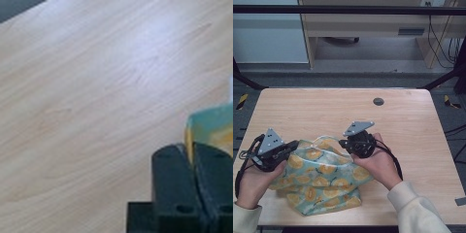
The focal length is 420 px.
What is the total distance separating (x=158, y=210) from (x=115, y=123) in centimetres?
27.1

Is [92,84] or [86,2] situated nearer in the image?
[92,84]

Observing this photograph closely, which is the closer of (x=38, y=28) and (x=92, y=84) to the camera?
(x=92, y=84)

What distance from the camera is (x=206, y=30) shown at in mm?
423

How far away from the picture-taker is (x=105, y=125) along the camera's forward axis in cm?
35.1

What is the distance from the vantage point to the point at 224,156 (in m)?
0.105

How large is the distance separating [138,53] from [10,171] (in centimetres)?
16.9

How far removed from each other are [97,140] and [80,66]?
10.3 cm

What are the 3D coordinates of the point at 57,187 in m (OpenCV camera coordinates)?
(-0.043, 0.053, 0.313)

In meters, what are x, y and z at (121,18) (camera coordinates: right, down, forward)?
(0.006, -0.104, 0.465)

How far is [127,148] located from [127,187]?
0.123 ft

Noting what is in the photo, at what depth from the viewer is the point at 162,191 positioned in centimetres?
8.7

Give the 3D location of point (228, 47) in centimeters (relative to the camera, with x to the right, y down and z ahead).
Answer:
(10.5, -6.4, 39.7)

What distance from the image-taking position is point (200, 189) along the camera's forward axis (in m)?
0.090

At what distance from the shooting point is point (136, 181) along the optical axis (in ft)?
0.994

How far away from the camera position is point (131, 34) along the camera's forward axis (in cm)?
44.1

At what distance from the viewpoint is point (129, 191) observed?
0.976 feet

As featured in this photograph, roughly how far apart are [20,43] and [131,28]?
119mm

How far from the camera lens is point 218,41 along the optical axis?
0.406 metres

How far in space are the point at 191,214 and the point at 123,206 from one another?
21.5 centimetres
